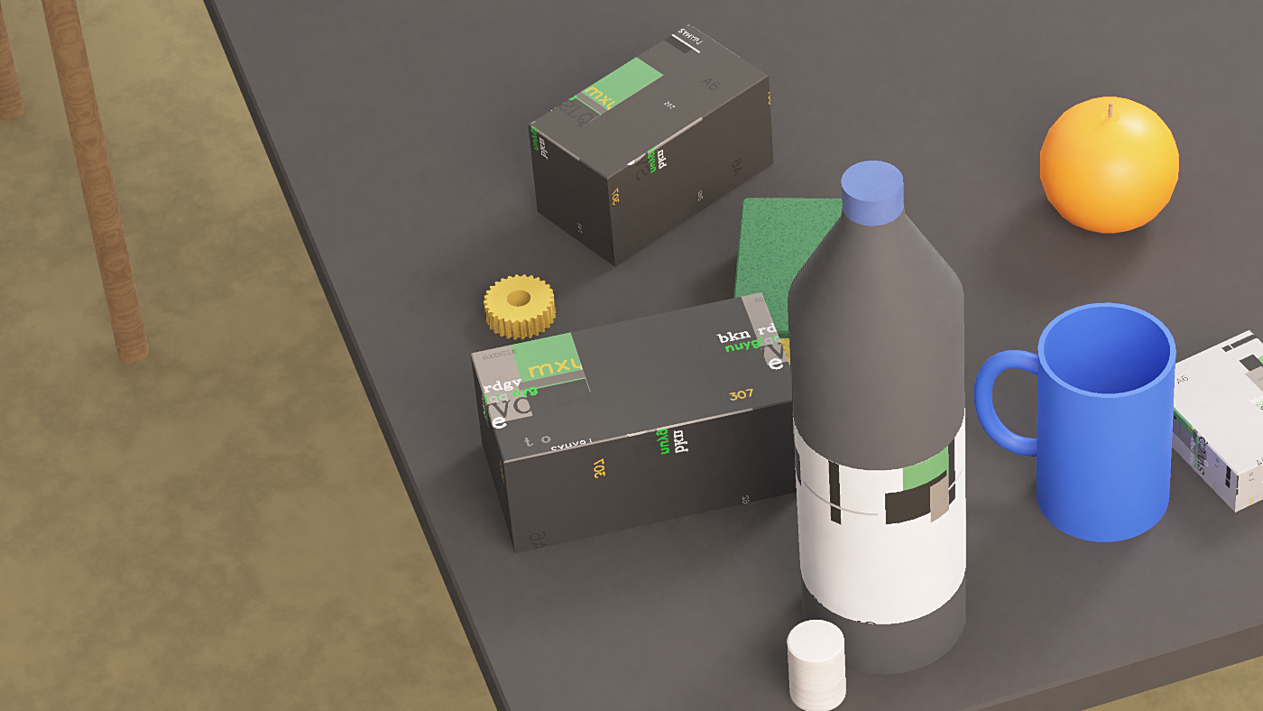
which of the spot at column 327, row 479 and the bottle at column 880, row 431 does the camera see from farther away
the spot at column 327, row 479
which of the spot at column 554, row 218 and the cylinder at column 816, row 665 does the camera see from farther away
the spot at column 554, row 218
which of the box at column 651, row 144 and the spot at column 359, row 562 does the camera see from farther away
the spot at column 359, row 562
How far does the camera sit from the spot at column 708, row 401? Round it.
approx. 2.1 metres
